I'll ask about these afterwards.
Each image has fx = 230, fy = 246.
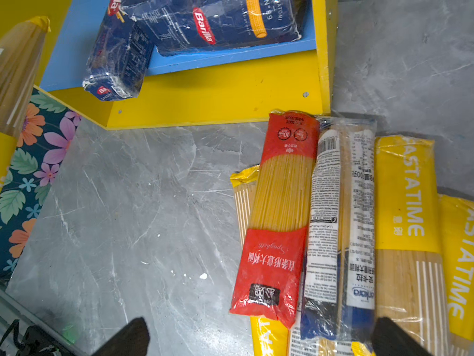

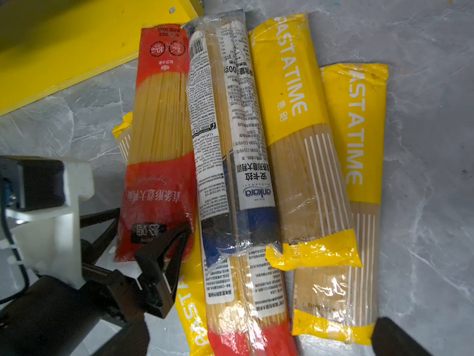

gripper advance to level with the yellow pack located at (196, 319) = 106 millimeters
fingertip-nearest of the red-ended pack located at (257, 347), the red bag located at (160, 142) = the red-ended pack
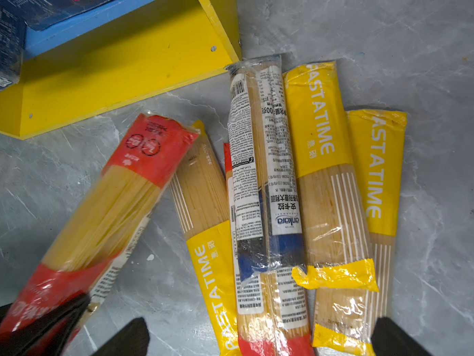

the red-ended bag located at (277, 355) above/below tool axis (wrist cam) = 174 millimeters down
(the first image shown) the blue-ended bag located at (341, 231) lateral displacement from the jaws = 100 millimeters right
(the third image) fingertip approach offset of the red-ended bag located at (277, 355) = 92 millimeters
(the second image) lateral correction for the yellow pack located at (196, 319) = left
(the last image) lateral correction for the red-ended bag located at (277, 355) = right
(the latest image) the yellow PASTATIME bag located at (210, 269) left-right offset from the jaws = 61 millimeters left
